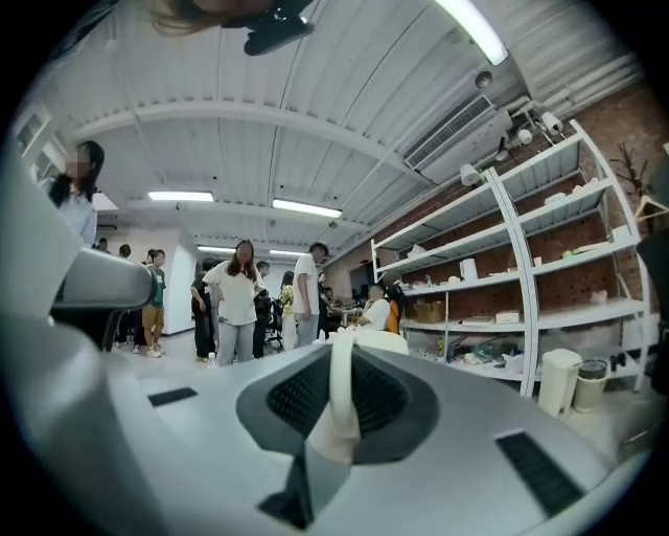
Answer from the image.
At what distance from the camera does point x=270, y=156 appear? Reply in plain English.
The estimated depth of point x=270, y=156 from the camera is 204 cm.
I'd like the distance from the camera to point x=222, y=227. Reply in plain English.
The distance from the camera to point x=222, y=227 is 406 cm.
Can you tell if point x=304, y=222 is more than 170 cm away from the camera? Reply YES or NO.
YES
